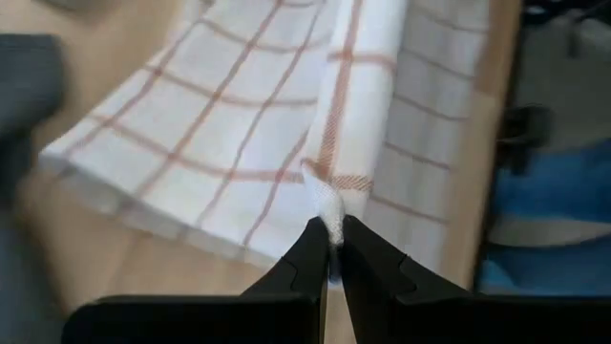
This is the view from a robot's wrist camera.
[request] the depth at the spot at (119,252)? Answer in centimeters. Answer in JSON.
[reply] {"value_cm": 27.3}
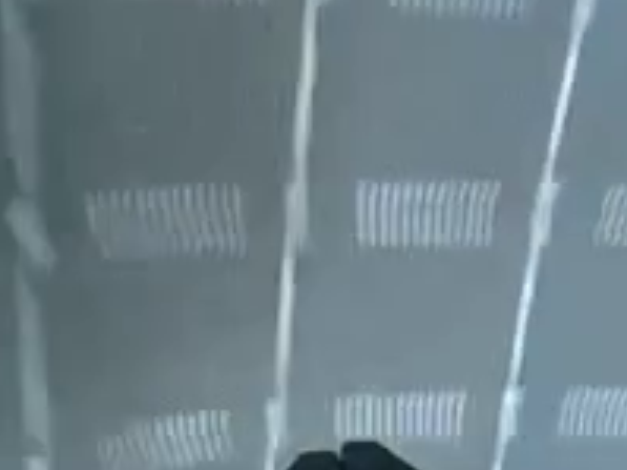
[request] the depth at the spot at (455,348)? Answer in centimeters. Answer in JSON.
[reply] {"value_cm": 15.7}
